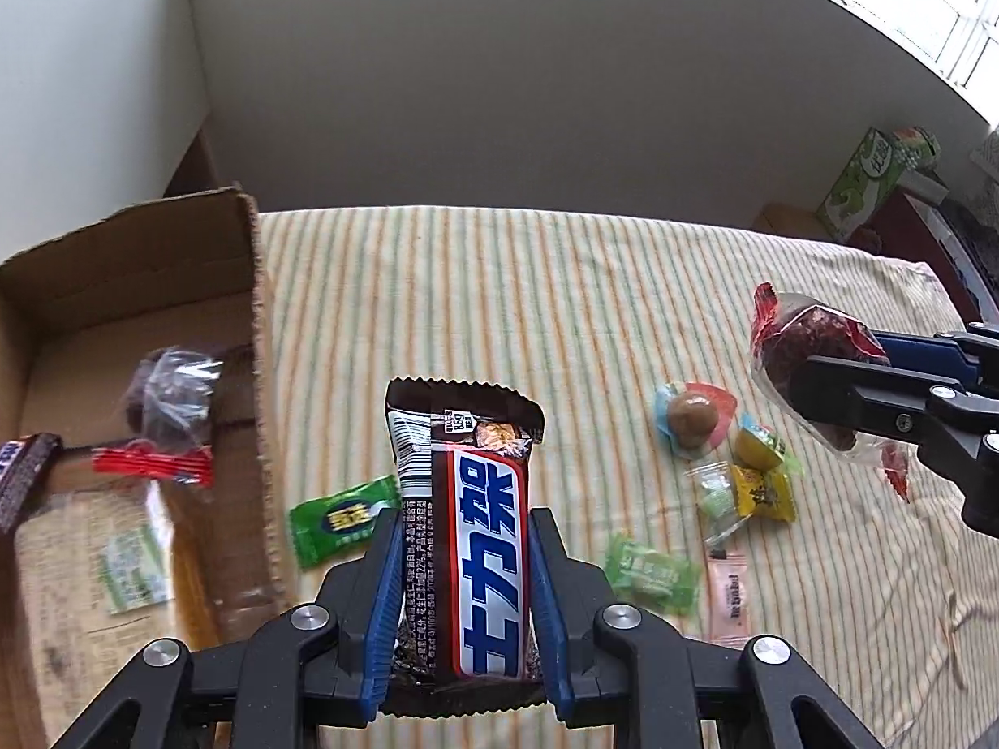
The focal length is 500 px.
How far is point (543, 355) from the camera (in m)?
0.240
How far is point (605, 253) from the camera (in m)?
0.280
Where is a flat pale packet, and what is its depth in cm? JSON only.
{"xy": [94, 578], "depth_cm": 12.9}
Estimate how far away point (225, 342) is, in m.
0.221
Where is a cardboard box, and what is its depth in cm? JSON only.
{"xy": [94, 245], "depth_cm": 18.7}
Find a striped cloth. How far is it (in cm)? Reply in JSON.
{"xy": [557, 310], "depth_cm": 25.5}
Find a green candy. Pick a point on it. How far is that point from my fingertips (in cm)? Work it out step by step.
Where the fingertips would meet: pixel (464, 522), depth ~ 13.1 cm
Green candy: pixel (342, 521), depth ~ 18.6 cm
Forward = object depth - fingertip depth = 18.6 - 13.1 = 5.5 cm
Right of the fingertips ~ -4.8 cm
Down from the fingertips ~ 1.6 cm
Straight-line distance = sqrt(forward**2 + right**2 + down**2) = sqrt(5.5**2 + (-4.8)**2 + 1.6**2) = 7.5 cm
